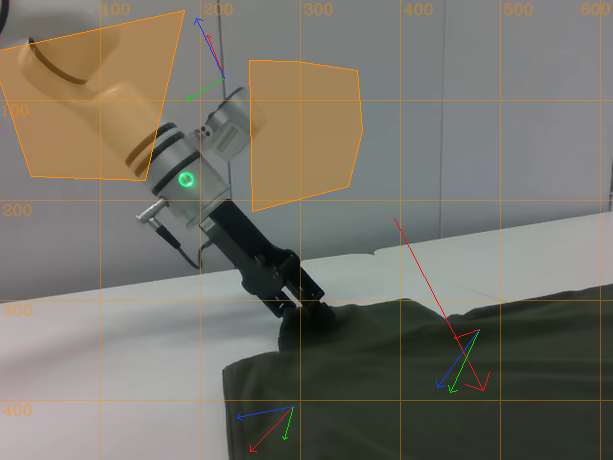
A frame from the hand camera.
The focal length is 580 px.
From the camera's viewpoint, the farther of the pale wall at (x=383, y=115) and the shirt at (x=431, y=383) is the pale wall.
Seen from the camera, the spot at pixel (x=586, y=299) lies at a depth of 65.7 cm.
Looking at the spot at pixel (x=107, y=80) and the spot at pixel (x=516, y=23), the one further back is the spot at pixel (x=516, y=23).
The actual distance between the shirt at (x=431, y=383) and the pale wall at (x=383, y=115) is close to 59.8 cm.
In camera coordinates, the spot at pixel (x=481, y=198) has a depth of 107.9 cm.
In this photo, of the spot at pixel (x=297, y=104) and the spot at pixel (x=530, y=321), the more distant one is the spot at pixel (x=297, y=104).
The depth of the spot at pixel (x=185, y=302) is 70.3 cm.
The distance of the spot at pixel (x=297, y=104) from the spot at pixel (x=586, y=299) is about 49.5 cm.
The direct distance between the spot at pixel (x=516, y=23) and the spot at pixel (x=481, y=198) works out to 31.3 cm.
